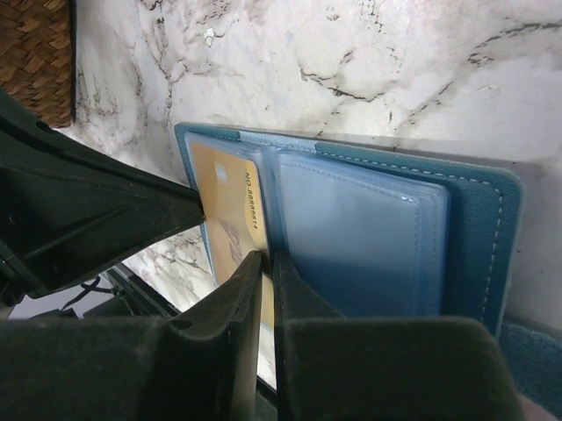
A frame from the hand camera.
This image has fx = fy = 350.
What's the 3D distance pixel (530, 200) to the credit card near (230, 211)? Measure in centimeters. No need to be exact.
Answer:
around 12 centimeters
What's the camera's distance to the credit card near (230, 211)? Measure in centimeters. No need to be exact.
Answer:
around 16 centimeters
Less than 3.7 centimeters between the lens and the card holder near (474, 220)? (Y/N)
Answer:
N
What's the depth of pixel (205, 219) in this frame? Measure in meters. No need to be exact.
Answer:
around 0.19 meters
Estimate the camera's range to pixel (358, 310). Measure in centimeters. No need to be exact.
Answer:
around 12 centimeters
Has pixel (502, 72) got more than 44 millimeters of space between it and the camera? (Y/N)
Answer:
Y
